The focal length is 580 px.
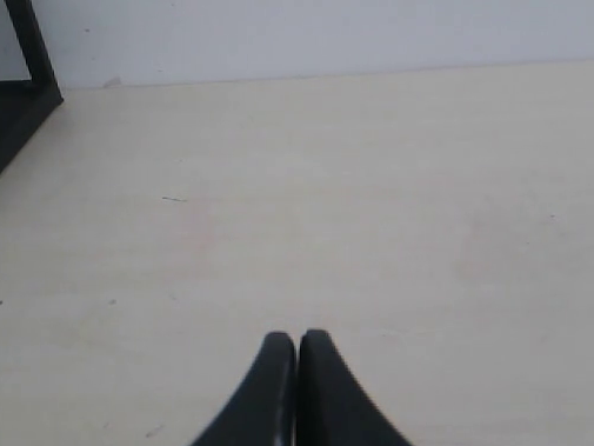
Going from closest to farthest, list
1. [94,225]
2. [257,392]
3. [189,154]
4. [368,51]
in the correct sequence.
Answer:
[257,392] < [94,225] < [189,154] < [368,51]

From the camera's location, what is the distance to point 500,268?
386 millimetres

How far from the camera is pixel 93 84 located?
26.55 inches

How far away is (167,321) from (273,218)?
123 mm

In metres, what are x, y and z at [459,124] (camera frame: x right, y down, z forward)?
(0.155, -0.094, 0.553)

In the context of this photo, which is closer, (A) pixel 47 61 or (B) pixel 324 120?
(B) pixel 324 120

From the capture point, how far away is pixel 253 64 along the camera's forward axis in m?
0.658

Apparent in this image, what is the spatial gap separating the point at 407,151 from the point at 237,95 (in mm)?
218

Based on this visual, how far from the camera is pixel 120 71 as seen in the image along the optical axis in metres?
0.664

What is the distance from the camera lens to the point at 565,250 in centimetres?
39.8

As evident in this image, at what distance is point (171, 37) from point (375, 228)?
1.165 ft

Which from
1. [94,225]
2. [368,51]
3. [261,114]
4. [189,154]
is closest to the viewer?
[94,225]

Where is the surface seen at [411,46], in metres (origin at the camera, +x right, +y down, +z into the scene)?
(0.127, -0.196, 0.645)

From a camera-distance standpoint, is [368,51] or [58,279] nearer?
[58,279]

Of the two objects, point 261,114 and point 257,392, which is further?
point 261,114

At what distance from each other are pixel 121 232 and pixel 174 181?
74 millimetres

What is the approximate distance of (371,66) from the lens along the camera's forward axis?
2.160 ft

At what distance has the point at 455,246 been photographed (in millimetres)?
408

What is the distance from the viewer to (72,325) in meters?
0.370

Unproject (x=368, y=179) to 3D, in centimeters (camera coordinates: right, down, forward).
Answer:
(6.0, -3.7, 48.5)

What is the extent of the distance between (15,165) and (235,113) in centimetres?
21.4

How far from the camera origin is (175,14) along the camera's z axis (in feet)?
2.047

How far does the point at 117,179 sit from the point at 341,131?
0.695 ft
